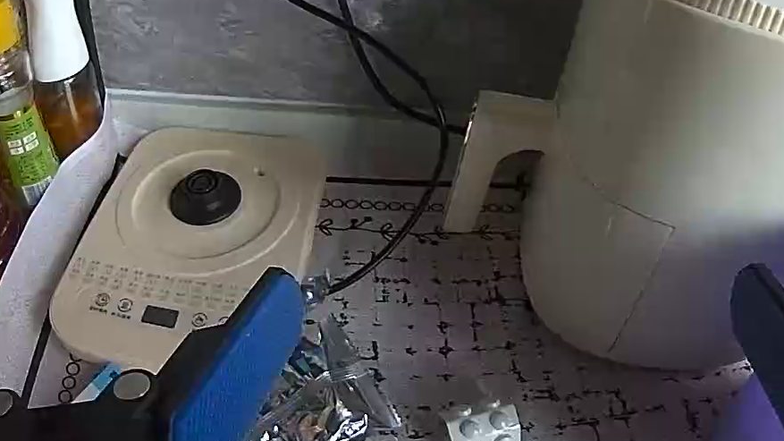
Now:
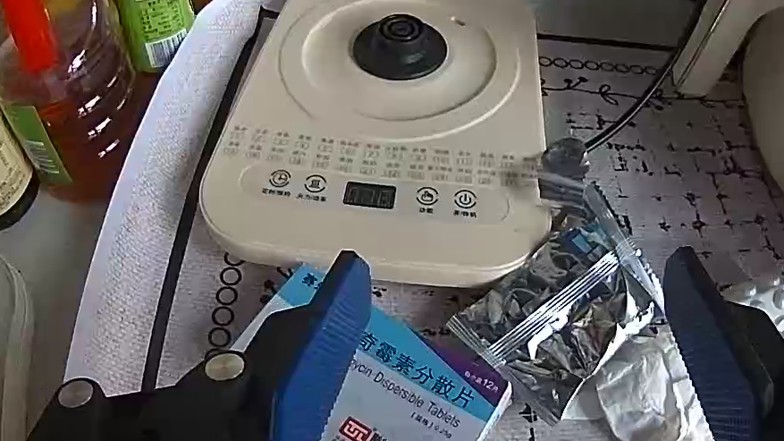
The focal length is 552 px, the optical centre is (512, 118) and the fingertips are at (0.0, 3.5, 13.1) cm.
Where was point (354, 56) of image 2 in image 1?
[169, 204]
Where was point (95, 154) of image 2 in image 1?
out of view
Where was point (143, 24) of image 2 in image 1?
[18, 172]
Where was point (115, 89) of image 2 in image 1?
out of view
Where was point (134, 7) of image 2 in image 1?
[10, 159]
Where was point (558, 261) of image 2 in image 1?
[286, 376]
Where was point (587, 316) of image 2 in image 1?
[302, 422]
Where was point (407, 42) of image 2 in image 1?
[205, 194]
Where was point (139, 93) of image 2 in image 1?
[15, 225]
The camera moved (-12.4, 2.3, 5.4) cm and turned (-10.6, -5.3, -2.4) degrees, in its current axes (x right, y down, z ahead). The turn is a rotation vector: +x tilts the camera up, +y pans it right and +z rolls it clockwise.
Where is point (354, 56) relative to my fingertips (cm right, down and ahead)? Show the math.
Same point in image 1: (169, 204)
Lens distortion: too large to triangulate
Depth ≈ 31.4 cm
Right of the camera ≈ -9.3 cm
Down from the camera ≈ -3.6 cm
From the fingertips = (right, down, depth) - fingertips = (-9.3, -3.6, 31.4) - (0.0, 3.5, 13.1) = (-9.3, -7.1, 18.3) cm
Between the fingers? no
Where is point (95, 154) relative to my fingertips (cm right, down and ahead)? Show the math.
Same point in image 1: out of view, so can't triangulate
Depth ≈ 22.5 cm
Right of the camera ≈ -21.7 cm
Down from the camera ≈ 1.9 cm
From the fingertips = (right, down, depth) - fingertips = (-21.7, 1.9, 22.5) - (0.0, 3.5, 13.1) = (-21.7, -1.6, 9.4) cm
Between the fingers? no
